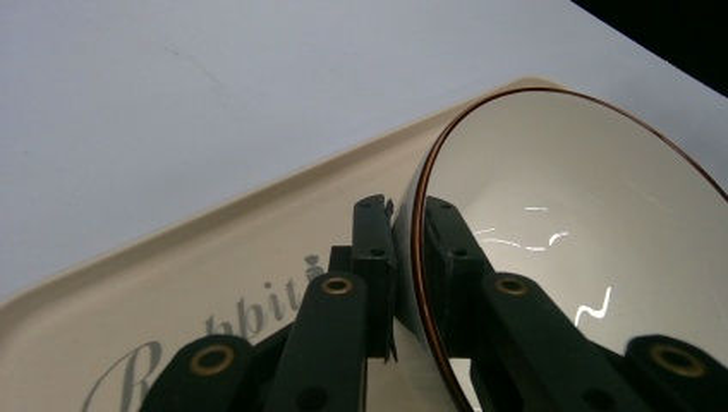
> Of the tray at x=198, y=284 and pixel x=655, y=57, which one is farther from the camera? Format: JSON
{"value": "pixel x=655, y=57"}
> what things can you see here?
a bowl, a tray, a gripper and a table
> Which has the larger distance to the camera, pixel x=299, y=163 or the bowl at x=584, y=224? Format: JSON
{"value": "pixel x=299, y=163"}
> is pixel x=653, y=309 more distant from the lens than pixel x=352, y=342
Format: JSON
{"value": true}
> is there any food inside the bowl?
no, the part of the bowl that's visible looks empty.
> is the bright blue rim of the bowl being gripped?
the rim is brown, not blue, and it's between the jaws
